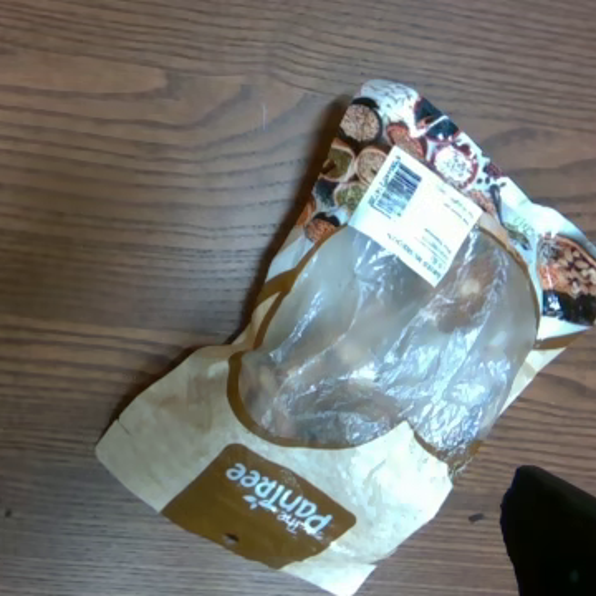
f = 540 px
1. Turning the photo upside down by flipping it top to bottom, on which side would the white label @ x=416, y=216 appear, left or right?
Right.
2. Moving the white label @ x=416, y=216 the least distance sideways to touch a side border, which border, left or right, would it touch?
Right.
